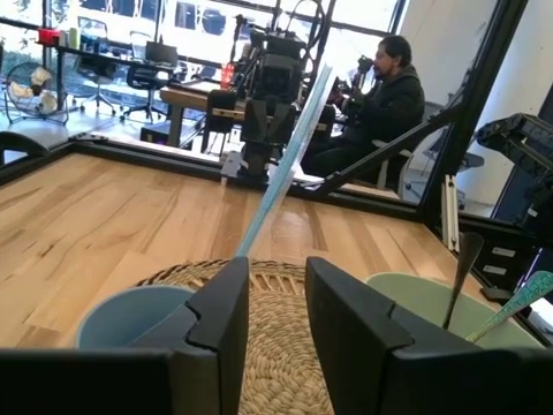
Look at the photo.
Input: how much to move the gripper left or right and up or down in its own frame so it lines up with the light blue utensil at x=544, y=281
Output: Right 0.262 metres / down 0.120 metres
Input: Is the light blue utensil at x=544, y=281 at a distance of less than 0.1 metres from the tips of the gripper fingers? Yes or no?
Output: No
